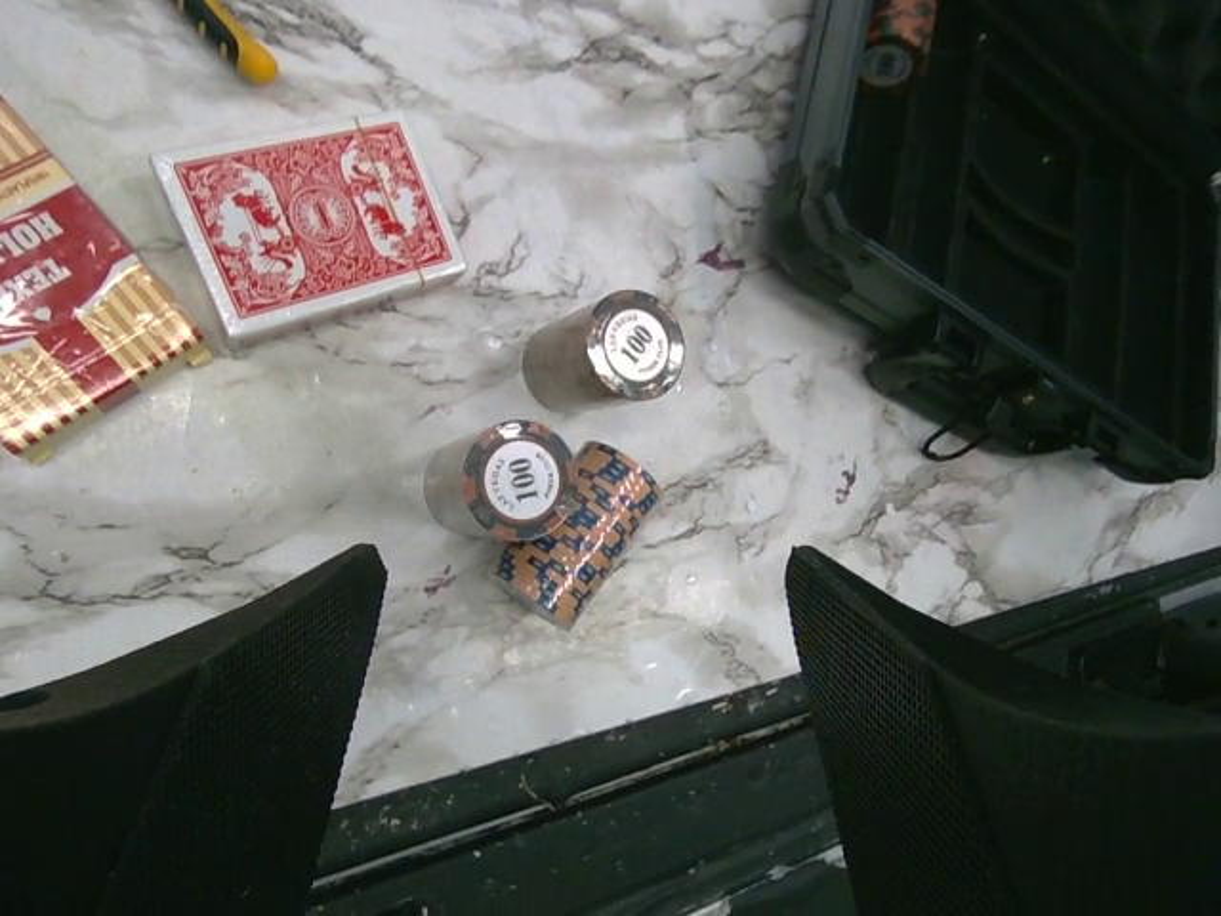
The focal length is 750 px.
Tell me if the red-backed card deck seen at [311, 224] would slide into a 0.07 m opening without touching the sides. no
Depth check: which is nearer the camera, the red-backed card deck seen at [311, 224] or the black case seen at [1006, 208]? the red-backed card deck
